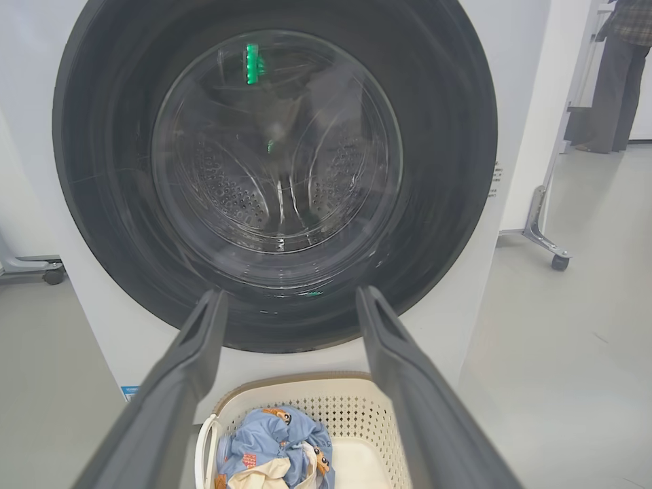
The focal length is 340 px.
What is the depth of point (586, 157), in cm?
228.6
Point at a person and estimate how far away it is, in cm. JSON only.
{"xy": [624, 75], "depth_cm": 198.7}
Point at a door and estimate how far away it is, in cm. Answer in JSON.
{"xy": [121, 204], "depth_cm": 39.8}
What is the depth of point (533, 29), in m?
0.339
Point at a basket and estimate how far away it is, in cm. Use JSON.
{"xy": [353, 413], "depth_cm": 56.8}
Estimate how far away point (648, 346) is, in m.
0.730
